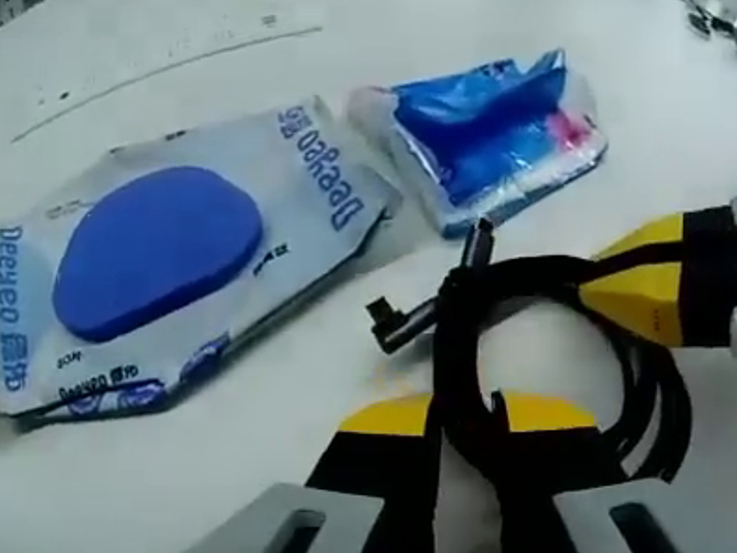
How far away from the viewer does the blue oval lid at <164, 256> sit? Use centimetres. 15.3 cm
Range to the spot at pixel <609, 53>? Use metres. 0.290 m
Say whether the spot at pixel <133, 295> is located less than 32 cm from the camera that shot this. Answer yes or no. yes
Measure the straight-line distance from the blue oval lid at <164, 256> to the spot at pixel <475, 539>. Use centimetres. 15.9 cm
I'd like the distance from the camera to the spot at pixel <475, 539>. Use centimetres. 11.1 cm
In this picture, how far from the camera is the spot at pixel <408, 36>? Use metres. 0.272 m
